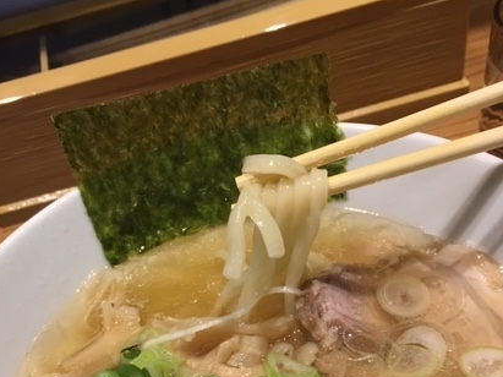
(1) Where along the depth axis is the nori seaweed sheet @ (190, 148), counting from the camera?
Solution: 0.330 meters
